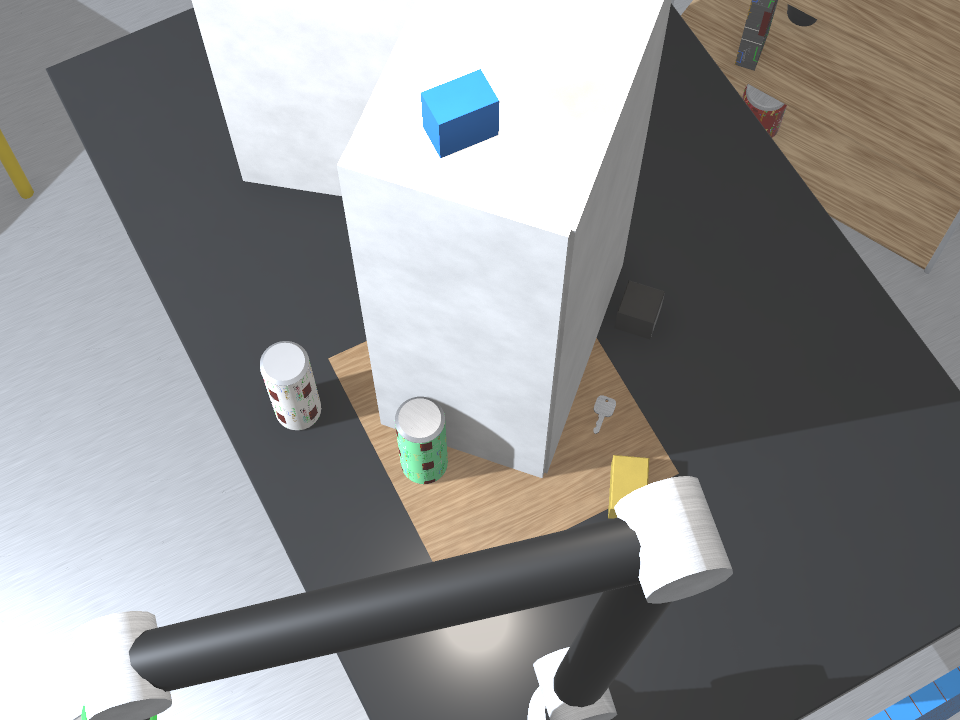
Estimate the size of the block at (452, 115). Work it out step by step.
True size ~ 6.4 cm
Opposite edges: (424, 127), (497, 98)
Size in the image = sqrt((497 - 424)**2 + (127 - 98)**2) = 79 px
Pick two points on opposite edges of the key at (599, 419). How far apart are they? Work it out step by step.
True size ~ 4.7 cm
Opposite edges: (594, 433), (608, 397)
Size in the image = sqrt((608 - 594)**2 + (433 - 397)**2) = 39 px
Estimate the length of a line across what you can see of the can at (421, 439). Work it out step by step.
True size ~ 5.0 cm
Opposite edges: (398, 442), (445, 438)
Size in the image = sqrt((445 - 398)**2 + (442 - 438)**2) = 47 px
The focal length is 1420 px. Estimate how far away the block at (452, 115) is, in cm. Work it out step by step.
Depth = focal length * true size / size in the image = 1420 * 6.4 / 79 = 115.0 cm
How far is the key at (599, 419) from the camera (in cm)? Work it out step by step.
Depth = focal length * true size / size in the image = 1420 * 4.7 / 39 = 171.1 cm
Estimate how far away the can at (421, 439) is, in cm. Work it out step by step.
Depth = focal length * true size / size in the image = 1420 * 5.0 / 47 = 151.1 cm
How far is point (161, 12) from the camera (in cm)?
302.0
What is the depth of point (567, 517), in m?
1.585
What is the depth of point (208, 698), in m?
2.407
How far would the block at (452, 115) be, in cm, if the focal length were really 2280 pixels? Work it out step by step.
Depth = focal length * true size / size in the image = 2280 * 6.4 / 79 = 184.7 cm
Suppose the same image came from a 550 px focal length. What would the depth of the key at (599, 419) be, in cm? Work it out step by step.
Depth = focal length * true size / size in the image = 550 * 4.7 / 39 = 66.3 cm
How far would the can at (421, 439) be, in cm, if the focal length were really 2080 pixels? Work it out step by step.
Depth = focal length * true size / size in the image = 2080 * 5.0 / 47 = 221.3 cm
